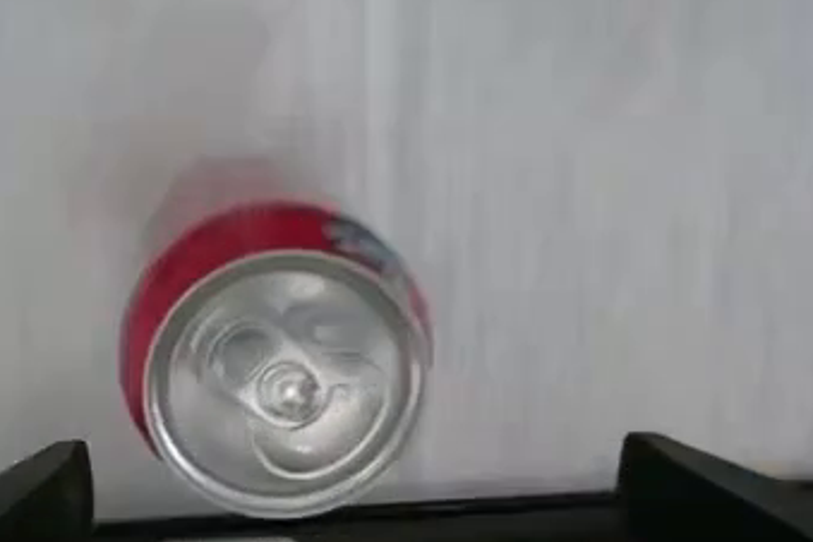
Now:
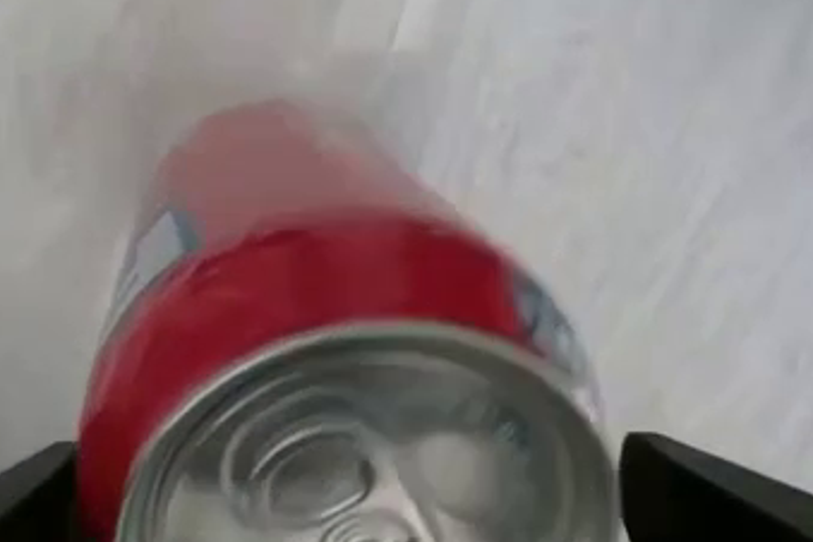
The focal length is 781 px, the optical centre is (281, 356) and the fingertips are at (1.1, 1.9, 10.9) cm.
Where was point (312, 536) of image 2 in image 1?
[252, 386]
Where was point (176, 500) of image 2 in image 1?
[174, 387]
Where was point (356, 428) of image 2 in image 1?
[257, 319]
